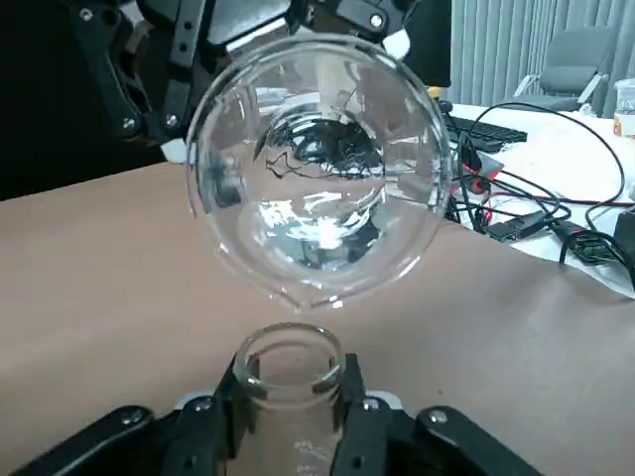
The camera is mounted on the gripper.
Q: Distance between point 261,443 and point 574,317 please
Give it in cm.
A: 34.5 cm.
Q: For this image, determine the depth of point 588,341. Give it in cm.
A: 33.1 cm.
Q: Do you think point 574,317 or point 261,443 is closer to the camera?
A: Point 261,443.
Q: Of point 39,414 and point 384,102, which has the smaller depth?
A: Point 384,102.
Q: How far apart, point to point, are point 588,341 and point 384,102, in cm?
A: 27.8 cm.
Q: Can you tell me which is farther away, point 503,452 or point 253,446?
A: Point 253,446.
